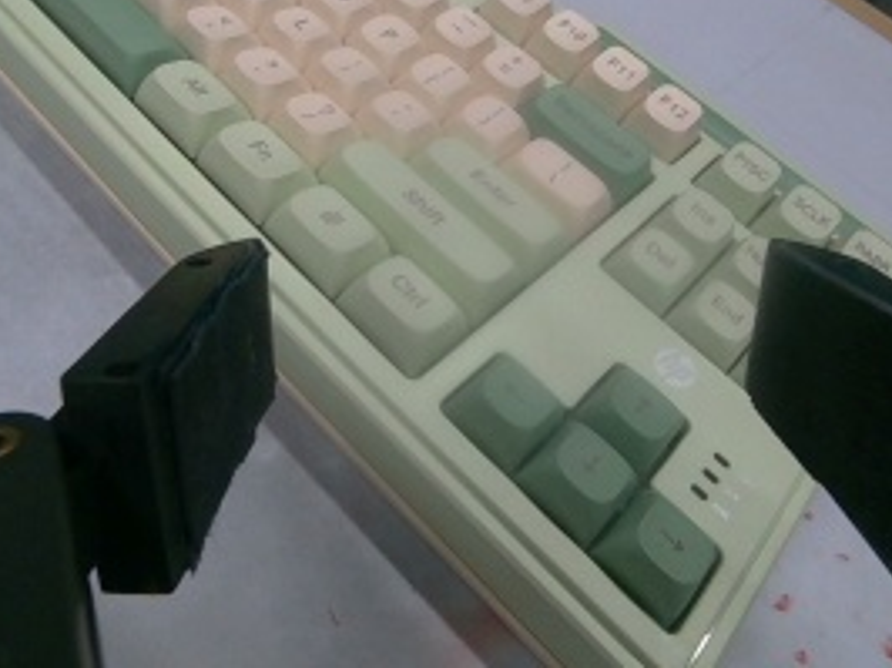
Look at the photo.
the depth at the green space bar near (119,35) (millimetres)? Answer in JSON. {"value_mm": 170}
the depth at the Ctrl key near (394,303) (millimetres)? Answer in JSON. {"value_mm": 145}
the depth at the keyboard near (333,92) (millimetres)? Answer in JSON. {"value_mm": 182}
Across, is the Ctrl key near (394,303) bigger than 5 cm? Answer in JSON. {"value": false}
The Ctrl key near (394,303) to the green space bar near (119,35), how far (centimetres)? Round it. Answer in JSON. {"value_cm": 9}
